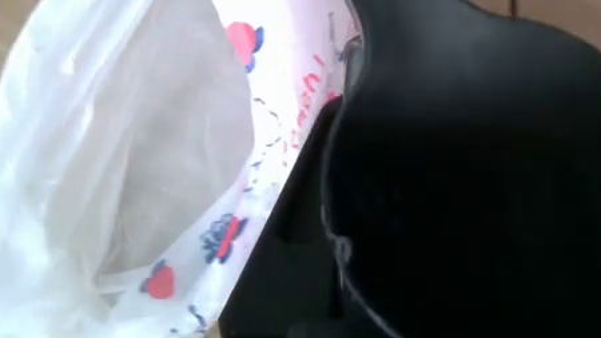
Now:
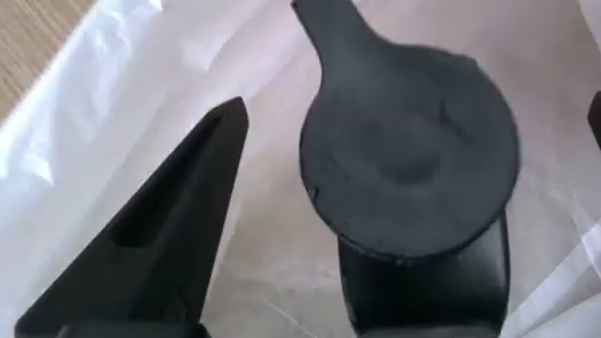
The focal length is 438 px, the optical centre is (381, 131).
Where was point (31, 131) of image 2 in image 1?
[2, 101]
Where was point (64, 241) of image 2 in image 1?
[27, 141]
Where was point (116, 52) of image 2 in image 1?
[22, 70]
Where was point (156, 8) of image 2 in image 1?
[31, 52]
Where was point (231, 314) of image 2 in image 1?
[134, 189]
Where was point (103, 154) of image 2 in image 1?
[31, 107]
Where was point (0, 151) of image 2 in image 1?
out of view
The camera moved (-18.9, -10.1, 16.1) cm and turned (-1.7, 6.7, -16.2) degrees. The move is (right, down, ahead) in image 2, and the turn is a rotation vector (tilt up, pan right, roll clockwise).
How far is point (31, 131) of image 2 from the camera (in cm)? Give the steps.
Match in image 1: (2, 101)
Lens distortion: small
With the camera's turn undone = (2, 101) rotated by (1.7, -6.7, 16.2) degrees = (-71, -42)
Shift in y = -42 − 131 = -173 px
Pixels from centre = -42 − 131 = -173 px
Depth = (focal length × move down − pixels from centre × move ahead) / shift = (438 × (-10.1) − (-173) × 16.1) / (-173) = (-4423.8 − (-2785.3)) / (-173) = -1638.5 / (-173) = 9.5 cm
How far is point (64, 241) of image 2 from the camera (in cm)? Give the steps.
Match in image 1: (27, 141)
Lens distortion: small
With the camera's turn undone = (27, 141) rotated by (1.7, -6.7, 16.2) degrees = (-53, 10)
Shift in y = 10 − 241 = -231 px
Pixels from centre = 10 − 131 = -121 px
Depth = (focal length × move down − pixels from centre × move ahead) / shift = (438 × (-10.1) − (-121) × 16.1) / (-231) = (-4423.8 − (-1948.1)) / (-231) = -2475.7 / (-231) = 10.7 cm
